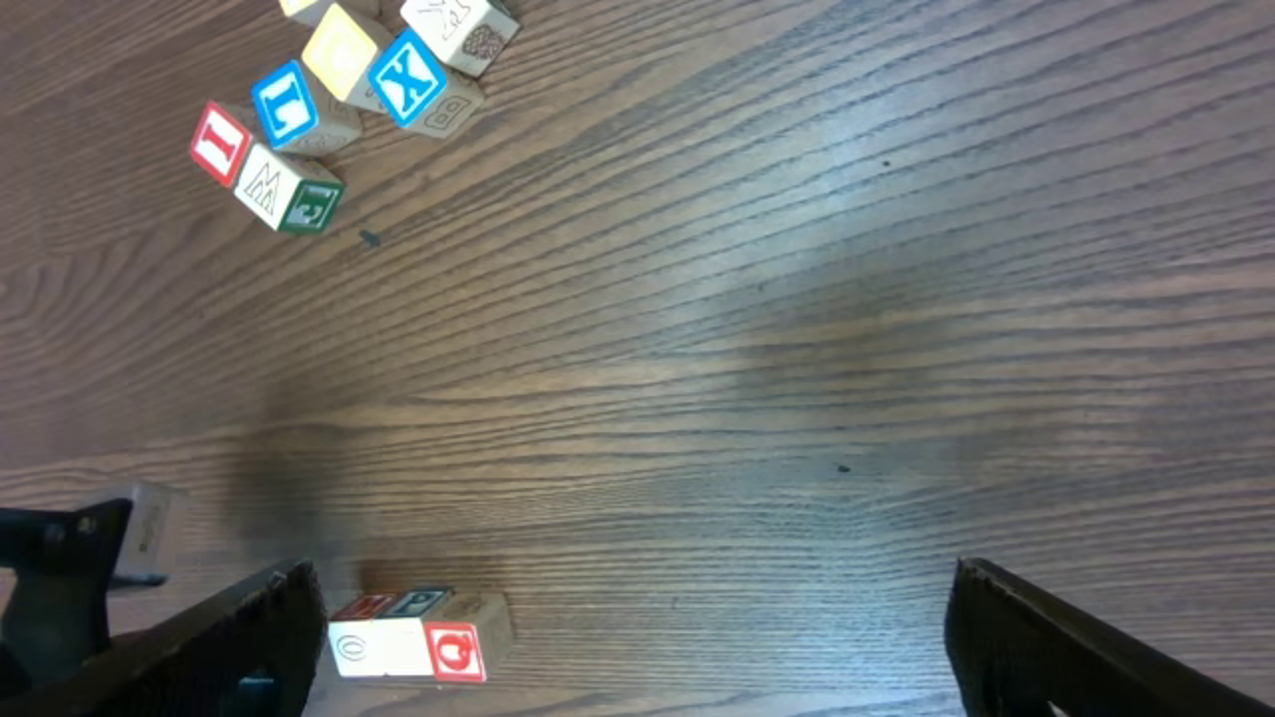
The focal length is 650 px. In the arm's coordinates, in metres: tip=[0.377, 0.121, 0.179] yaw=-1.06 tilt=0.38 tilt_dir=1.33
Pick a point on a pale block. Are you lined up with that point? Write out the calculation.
Pale block: pixel (347, 42)
Spot straight below the gripper: (760, 367)
Error right in the picture ≈ -0.174 m
Error up in the picture ≈ 0.135 m
Picture right, in the arm's axes = (cos(yaw), sin(yaw)) = (cos(-1.06), sin(-1.06)) = (0.489, -0.872)
Picture up, in the arm's axes = (-sin(yaw), cos(yaw)) = (0.872, 0.489)
Move = error right × picture right + error up × picture up = -0.174 × (0.489, -0.872) + 0.135 × (0.872, 0.489) = (0.033, 0.218) m
Goal = tip + move = (0.377, 0.121) + (0.033, 0.218) = (0.410, 0.339) m
Distance to move = √(0.033² + 0.218²) = 0.220 m
Lined up (within 0.02 m)? 0.220 ≥ 0.02, so no
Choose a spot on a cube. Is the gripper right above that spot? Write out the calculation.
Cube: pixel (289, 190)
Spot straight below the gripper: (760, 367)
Error right in the picture ≈ -0.211 m
Error up in the picture ≈ 0.075 m
Picture right, in the arm's axes = (cos(yaw), sin(yaw)) = (cos(-1.06), sin(-1.06)) = (0.489, -0.872)
Picture up, in the arm's axes = (-sin(yaw), cos(yaw)) = (0.872, 0.489)
Move = error right × picture right + error up × picture up = -0.211 × (0.489, -0.872) + 0.075 × (0.872, 0.489) = (-0.038, 0.221) m
Goal = tip + move = (0.377, 0.121) + (-0.038, 0.221) = (0.339, 0.342) m
Distance to move = √((-0.038)² + 0.221²) = 0.224 m
Lined up (within 0.02 m)? 0.224 ≥ 0.02, so no
